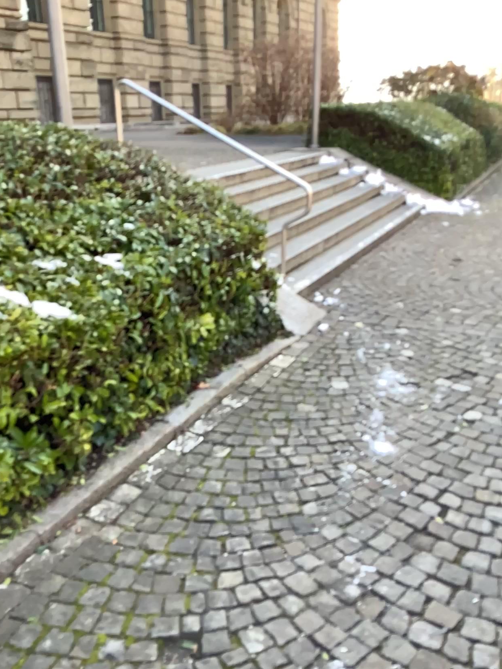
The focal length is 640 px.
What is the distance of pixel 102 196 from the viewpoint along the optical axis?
386 cm

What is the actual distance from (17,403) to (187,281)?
1.46m

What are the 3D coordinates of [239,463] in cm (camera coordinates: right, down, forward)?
(-6, 63, 312)

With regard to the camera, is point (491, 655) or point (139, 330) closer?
point (491, 655)

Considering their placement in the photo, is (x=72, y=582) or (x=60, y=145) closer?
(x=72, y=582)

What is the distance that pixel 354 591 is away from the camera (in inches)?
89.1

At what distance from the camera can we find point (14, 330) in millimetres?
2555

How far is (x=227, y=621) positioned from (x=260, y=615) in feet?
0.38

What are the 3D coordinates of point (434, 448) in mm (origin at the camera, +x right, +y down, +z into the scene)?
(927, 579, 3263)

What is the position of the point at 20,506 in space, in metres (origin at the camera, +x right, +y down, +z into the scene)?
(-0.92, 0.69, 2.54)

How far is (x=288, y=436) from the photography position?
339 centimetres

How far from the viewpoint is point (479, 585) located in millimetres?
2306

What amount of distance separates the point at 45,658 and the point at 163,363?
67.4 inches

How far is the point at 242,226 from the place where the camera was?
14.6 ft

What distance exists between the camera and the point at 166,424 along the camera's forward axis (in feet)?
11.3

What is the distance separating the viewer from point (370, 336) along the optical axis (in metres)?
4.85

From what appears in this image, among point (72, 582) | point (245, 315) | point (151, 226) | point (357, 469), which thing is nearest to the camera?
point (72, 582)

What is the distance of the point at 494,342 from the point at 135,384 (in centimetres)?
277

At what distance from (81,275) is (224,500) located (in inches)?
49.8

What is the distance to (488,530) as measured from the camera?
262 cm

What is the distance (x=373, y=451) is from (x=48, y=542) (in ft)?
5.28

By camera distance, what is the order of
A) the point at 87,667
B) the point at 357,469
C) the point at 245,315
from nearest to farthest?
the point at 87,667
the point at 357,469
the point at 245,315

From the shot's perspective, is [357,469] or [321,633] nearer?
[321,633]
